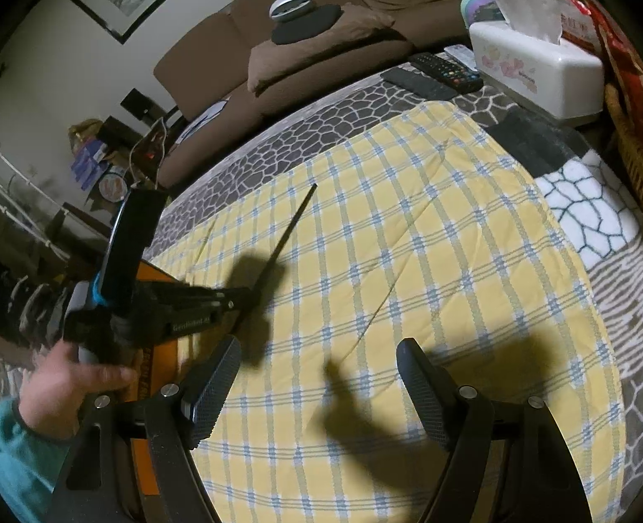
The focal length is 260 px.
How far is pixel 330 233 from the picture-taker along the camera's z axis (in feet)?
0.808

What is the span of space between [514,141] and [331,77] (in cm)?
74.4

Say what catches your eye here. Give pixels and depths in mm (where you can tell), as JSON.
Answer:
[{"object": "brown sofa", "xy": [325, 47]}, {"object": "cloth", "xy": [408, 285], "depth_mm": 182}, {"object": "white tissue box", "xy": [533, 72]}, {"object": "stick", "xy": [289, 230], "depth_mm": 277}, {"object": "wicker basket", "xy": [637, 159]}]

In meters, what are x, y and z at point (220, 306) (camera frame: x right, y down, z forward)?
(-0.082, 0.036, 0.195)

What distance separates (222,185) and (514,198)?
45.1 centimetres

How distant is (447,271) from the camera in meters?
0.170

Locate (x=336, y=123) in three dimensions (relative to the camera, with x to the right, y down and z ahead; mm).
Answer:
(24, -210, 351)

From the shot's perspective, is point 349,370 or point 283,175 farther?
point 283,175

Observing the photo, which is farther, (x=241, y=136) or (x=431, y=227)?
(x=241, y=136)

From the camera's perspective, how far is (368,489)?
11.9 centimetres

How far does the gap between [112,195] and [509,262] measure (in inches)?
78.16

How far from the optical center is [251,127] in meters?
0.863

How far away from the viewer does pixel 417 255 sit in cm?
18.9

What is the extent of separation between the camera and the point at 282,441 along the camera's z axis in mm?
165

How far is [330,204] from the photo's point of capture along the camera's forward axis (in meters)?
0.265

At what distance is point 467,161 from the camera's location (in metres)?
0.201

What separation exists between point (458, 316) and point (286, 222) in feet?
0.671

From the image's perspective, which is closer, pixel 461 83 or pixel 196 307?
pixel 196 307
